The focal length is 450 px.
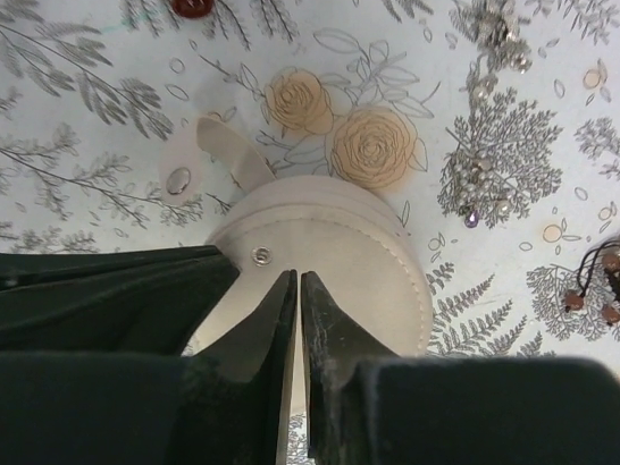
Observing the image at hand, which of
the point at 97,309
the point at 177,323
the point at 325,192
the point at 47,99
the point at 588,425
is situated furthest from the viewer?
the point at 47,99

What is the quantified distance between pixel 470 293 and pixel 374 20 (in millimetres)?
140

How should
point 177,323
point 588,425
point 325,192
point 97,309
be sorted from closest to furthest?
point 588,425, point 97,309, point 177,323, point 325,192

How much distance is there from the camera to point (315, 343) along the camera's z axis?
0.09m

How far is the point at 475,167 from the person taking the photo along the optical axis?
0.679ft

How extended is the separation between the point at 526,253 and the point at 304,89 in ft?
0.44

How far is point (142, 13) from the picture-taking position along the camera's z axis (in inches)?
7.40

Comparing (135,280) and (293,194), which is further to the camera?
(293,194)

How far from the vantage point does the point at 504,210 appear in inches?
8.32

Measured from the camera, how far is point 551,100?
0.650 feet

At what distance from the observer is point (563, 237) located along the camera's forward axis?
8.63 inches

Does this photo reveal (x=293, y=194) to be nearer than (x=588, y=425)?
No

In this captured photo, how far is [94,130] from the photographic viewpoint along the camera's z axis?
0.20m

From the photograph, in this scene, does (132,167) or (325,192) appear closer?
(325,192)

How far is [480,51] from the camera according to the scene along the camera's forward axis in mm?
192

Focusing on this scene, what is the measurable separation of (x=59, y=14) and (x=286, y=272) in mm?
156

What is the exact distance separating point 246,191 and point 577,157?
155mm

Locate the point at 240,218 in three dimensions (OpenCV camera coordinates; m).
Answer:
(-0.026, -0.005, 0.165)

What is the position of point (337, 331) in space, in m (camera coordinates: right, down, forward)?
(0.006, 0.020, 0.091)

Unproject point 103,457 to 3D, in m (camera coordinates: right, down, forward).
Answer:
(-0.014, 0.015, 0.029)

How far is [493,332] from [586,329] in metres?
0.05

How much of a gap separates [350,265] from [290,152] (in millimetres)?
69

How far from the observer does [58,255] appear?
13.6cm
